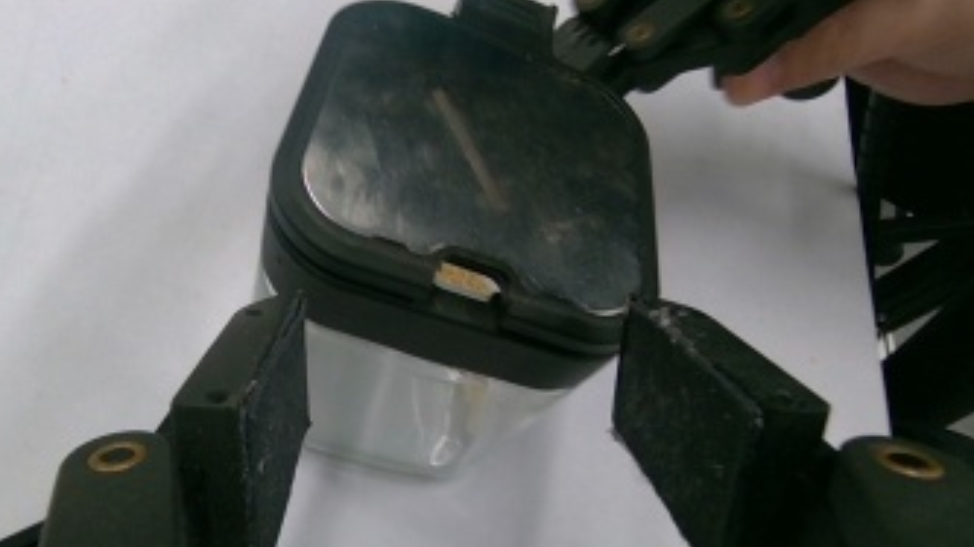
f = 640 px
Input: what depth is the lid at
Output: 5.0 in
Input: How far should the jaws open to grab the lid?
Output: 2.9 in
